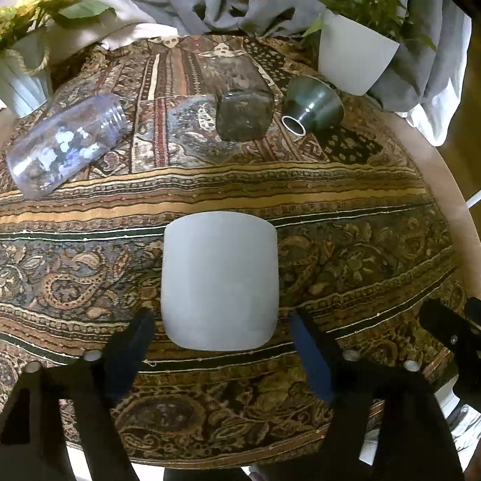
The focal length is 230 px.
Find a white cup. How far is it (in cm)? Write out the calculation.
Pixel: (220, 281)
Opposite edges: (219, 211), (219, 350)
Size in pixels = 350 − 211 = 139 px
Actual size ≈ 6.5 cm
Depth = focal length × actual size / size in pixels = 230 × 6.5 / 139 = 10.8 cm
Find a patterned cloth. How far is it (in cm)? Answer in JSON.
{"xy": [58, 271], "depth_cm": 16.0}
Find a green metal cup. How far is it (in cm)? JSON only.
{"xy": [313, 107], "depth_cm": 19.3}
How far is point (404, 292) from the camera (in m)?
0.17
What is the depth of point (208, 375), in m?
0.14
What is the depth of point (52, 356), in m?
0.13
